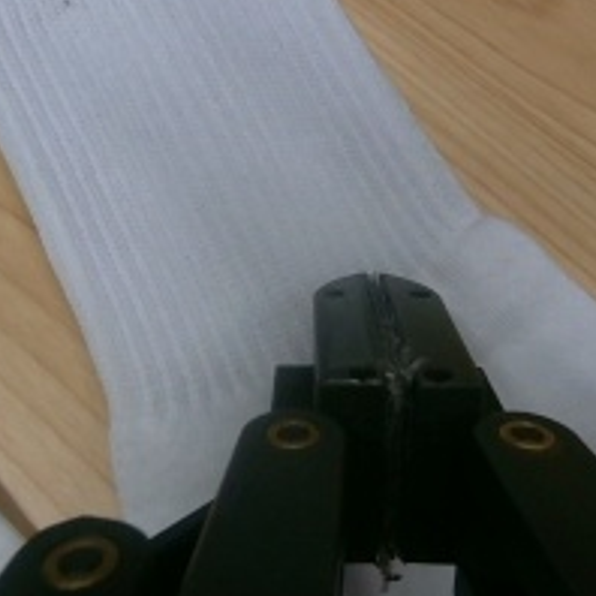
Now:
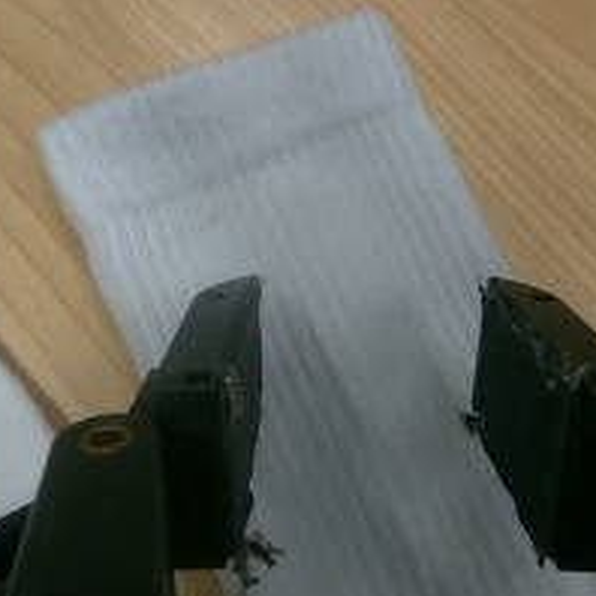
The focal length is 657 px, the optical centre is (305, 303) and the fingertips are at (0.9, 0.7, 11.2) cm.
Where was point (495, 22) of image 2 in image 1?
[523, 97]
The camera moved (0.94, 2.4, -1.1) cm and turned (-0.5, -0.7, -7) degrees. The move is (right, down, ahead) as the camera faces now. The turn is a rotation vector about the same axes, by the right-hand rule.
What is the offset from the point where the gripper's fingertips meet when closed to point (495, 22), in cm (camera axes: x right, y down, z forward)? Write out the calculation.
Same point in image 1: (523, 97)
Lens distortion: small
With the camera's turn undone = (523, 97) rotated by (0.5, 0.7, 7) degrees = (557, 119)
Shift in y = 119 - 22 = 97 px
Pixels from centre = 119 - 303 = -184 px
Depth = (focal length · move down - pixels from centre · move ahead) / shift = (657 · 2.4 - (-184) · (-1.1)) / 97 = (1576.8 - 202.4) / 97 = 1374.4 / 97 = 14.2 cm
Right of the camera = (x - centre x) · depth / focal length = (495 - 305) · 14.2 / 657 = 4.1 cm
Down from the camera = (y - centre y) · depth / focal length = (22 - 303) · 14.2 / 657 = -6.1 cm
From the fingertips = (right, down, depth) - fingertips = (4.1, -6.1, 14.2) - (0.9, 0.7, 11.2) = (3.2, -6.8, 3.0) cm
Is that point where the fingertips would close? no
